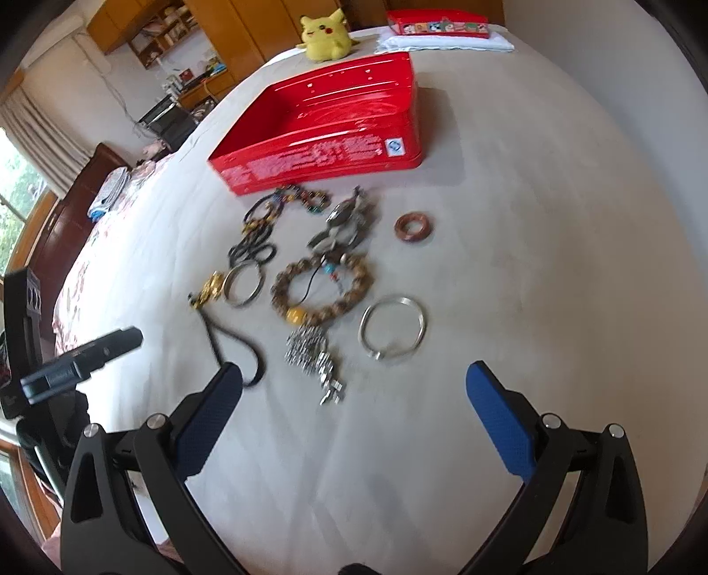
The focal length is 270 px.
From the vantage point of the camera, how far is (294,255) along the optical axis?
24.9cm

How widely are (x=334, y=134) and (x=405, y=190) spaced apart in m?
0.088

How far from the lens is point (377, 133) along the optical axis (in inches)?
8.72

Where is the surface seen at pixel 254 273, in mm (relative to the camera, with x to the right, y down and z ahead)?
(-99, -17, 254)

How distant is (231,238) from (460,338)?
26.3 cm

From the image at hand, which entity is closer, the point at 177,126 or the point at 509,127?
the point at 509,127

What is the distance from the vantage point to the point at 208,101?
1.834m

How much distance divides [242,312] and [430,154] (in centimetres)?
25.0

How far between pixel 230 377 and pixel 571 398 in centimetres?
20.3

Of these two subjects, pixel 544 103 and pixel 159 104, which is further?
pixel 159 104

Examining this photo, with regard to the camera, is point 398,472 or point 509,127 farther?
point 509,127

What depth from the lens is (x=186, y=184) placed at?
0.414 metres

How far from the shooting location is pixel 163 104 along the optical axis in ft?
4.643

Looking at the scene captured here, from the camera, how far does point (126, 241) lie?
1.390ft

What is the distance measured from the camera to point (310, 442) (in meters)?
0.169

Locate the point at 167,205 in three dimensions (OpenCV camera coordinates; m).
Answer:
(-0.357, -0.162, 0.408)

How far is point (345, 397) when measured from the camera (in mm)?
178
